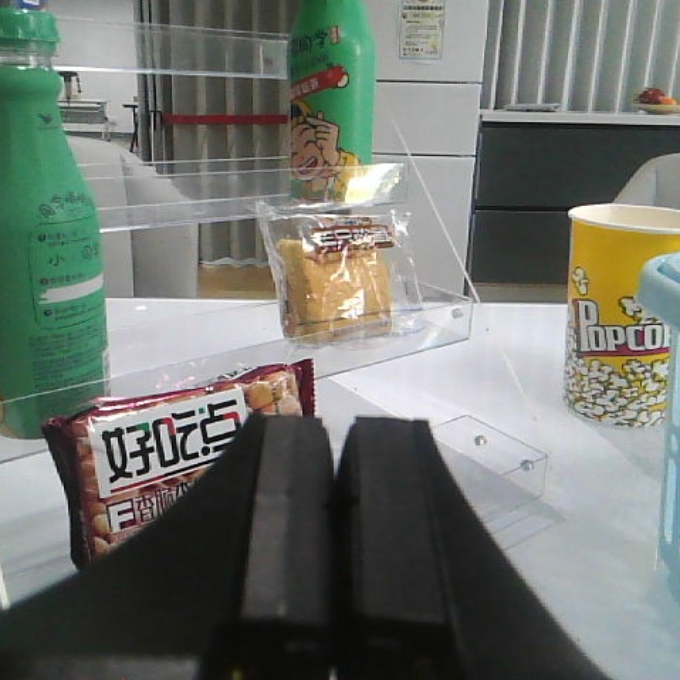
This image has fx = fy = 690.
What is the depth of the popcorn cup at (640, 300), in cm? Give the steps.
Physical size ≈ 20.1 cm
Edge pixels: (631, 427), (647, 206)
Size in pixels = √((647 - 631)² + (427 - 206)²) = 222 px
Depth = focal length · physical size / size in pixels = 690 · 20.1 / 222 = 62.5 cm
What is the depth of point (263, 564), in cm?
7.5
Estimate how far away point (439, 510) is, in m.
0.09
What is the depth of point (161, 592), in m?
0.07
